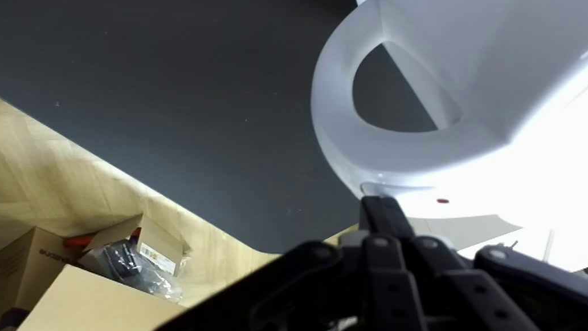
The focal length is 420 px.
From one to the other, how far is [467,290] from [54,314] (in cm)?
145.4

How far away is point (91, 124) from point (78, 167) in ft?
3.694

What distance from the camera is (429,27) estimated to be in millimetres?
182

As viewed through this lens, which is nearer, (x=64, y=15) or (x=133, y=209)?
(x=64, y=15)

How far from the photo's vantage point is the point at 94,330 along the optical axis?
4.430 feet

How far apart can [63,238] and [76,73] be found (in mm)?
1470

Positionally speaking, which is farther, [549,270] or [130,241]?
[130,241]

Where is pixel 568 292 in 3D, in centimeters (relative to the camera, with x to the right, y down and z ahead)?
(6.8, 3.1, 10.1)

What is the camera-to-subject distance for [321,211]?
45.1 centimetres

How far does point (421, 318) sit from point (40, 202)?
5.152 ft

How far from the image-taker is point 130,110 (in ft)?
1.036

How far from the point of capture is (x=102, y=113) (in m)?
0.313

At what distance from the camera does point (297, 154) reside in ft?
1.248

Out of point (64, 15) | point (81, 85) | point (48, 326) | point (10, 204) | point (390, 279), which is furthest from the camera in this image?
point (10, 204)

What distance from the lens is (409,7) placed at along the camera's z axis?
19.4cm

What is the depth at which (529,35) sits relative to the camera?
13.8 cm

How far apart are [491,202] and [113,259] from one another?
1.503m

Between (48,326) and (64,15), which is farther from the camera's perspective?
(48,326)

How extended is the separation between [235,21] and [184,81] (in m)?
0.059

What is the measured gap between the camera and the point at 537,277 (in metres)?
0.108

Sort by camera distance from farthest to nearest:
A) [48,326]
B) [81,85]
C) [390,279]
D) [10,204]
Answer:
[10,204], [48,326], [81,85], [390,279]

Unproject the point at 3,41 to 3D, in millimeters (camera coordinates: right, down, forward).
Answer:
(-177, -75, 263)

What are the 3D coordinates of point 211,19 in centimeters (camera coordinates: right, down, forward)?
(-5.3, -9.4, 27.5)
